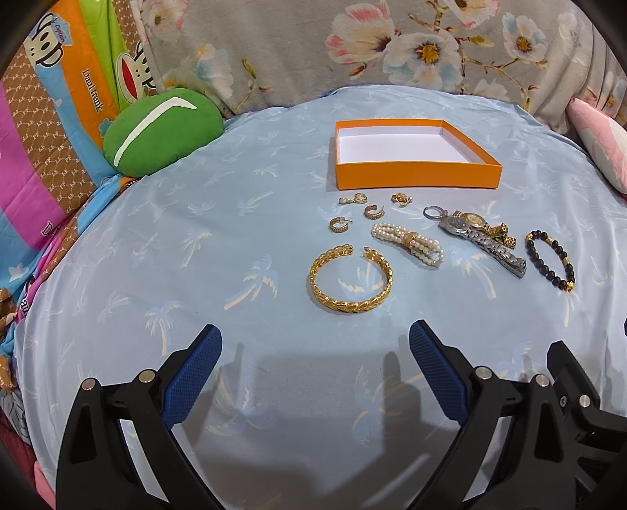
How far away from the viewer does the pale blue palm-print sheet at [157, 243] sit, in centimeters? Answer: around 24.9 cm
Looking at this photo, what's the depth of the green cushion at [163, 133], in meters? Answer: around 0.478 m
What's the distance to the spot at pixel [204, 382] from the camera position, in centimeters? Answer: around 8.9 cm
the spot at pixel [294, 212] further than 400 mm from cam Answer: no
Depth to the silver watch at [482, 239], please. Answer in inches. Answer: around 6.7 in
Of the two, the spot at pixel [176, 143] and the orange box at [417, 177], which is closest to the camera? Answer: the orange box at [417, 177]
